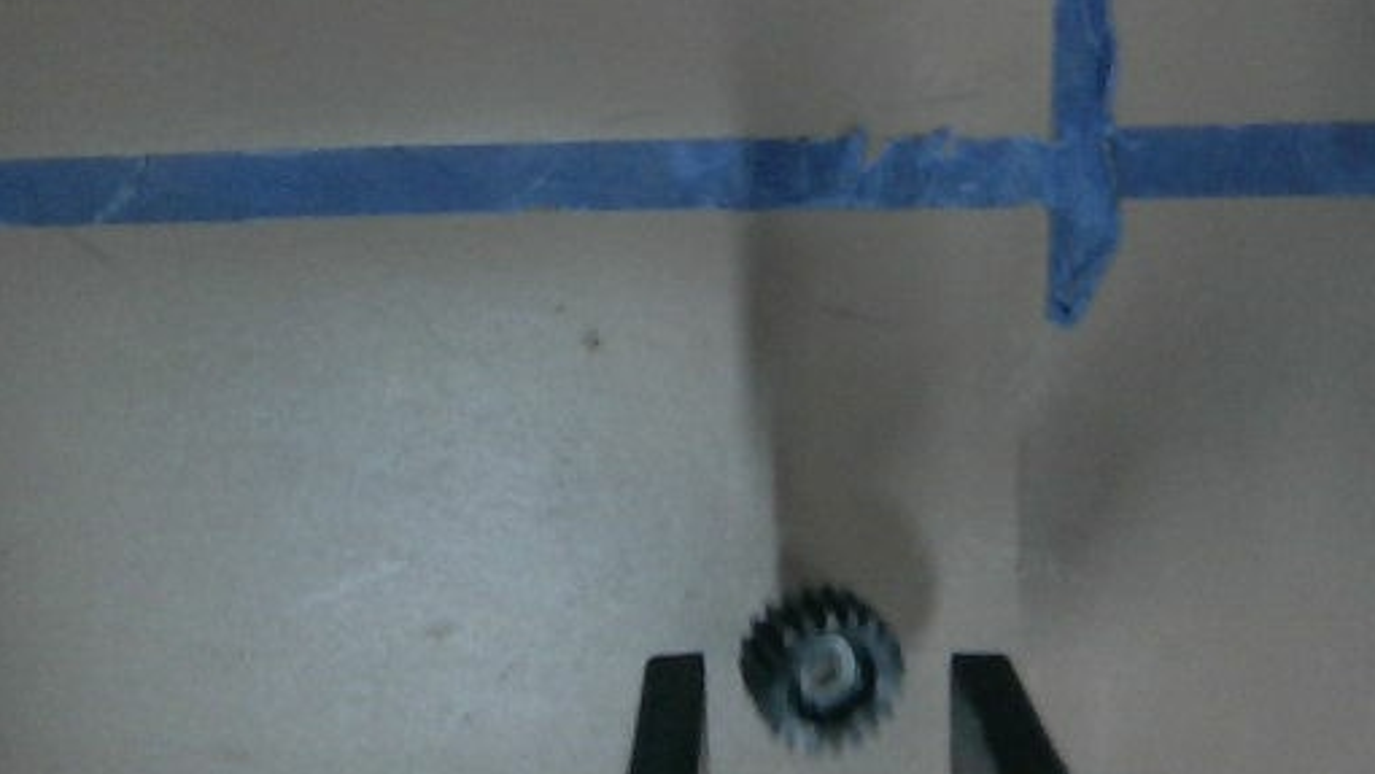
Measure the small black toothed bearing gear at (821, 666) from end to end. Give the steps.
Actual size ≈ 2.2 cm
Endpoints: (762, 717), (880, 618)
Size in pixels = sqrt((880 - 762)^2 + (717 - 618)^2) = 154 px
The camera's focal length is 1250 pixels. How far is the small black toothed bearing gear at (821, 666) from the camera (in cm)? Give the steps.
Depth = focal length * actual size / size in pixels = 1250 * 2.2 / 154 = 17.9 cm
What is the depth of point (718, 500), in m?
0.184
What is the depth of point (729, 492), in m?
0.184
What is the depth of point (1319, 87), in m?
0.169
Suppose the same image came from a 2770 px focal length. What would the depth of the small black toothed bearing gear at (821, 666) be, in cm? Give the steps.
Depth = focal length * actual size / size in pixels = 2770 * 2.2 / 154 = 39.6 cm
